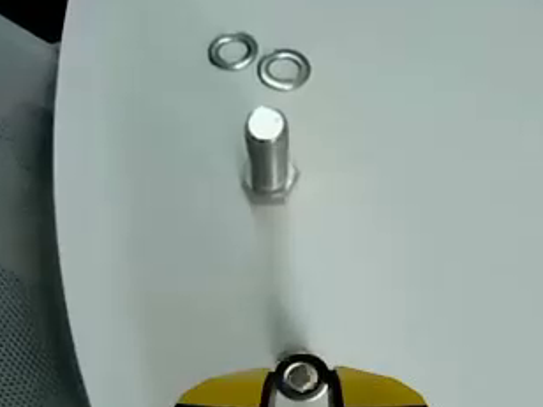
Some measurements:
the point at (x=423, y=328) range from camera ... 18.9 cm
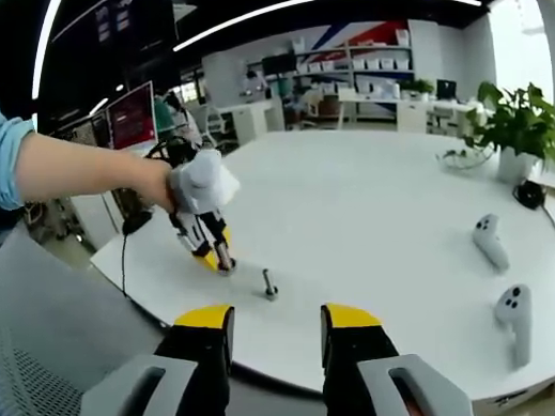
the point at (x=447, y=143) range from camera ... 81.2 cm
